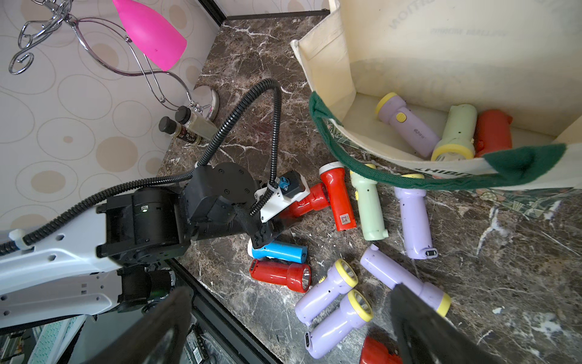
**I need to center on the lilac flashlight seen at (340, 281). Shift left or right?**
right

**What advance is still needed to bring the fingertips level with the red flashlight seen at (292, 276) (mm)?**
195 millimeters

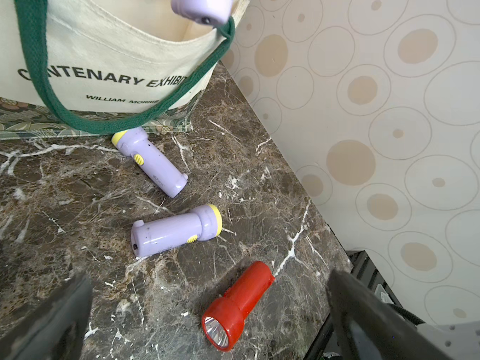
**I need to center on the red flashlight seen at (227, 313). Shift left or right?**
right

**What advance is still needed to bring the fingertips level with the lilac torch seen at (161, 234) (mm)?**
152 millimeters

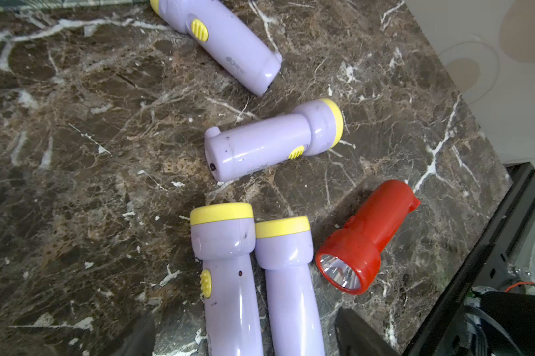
**I need to center on the lilac torch seen at (202, 18). Shift left or right?**
left

**What advance is still needed to bring the fingertips level with the lilac torch seen at (202, 18) (mm)?**
164 millimeters

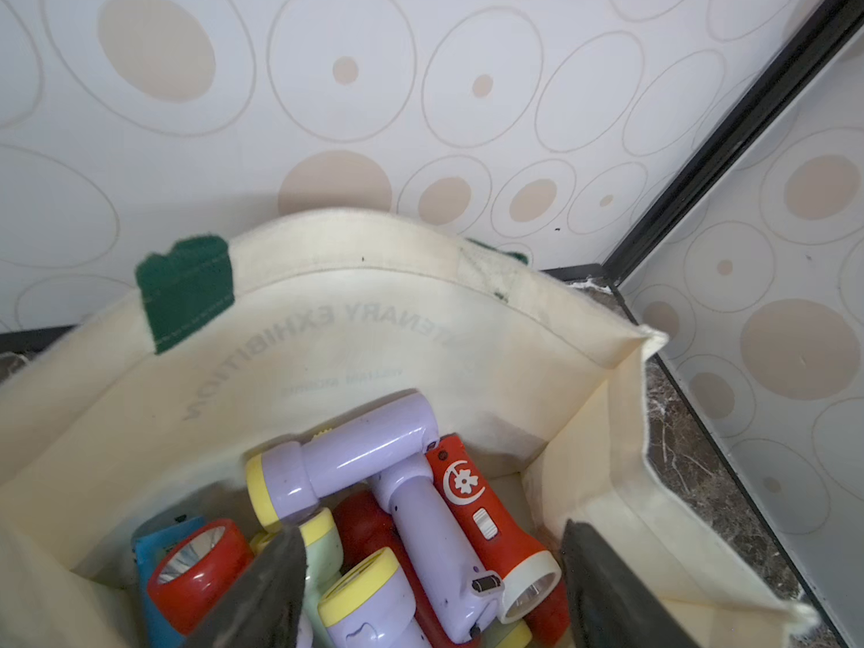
**I need to center on the red flashlight seen at (209, 559). Shift left or right?**
left

**What advance is still needed to bring the fingertips level with the red flashlight seen at (209, 559) (mm)?**
62 millimeters

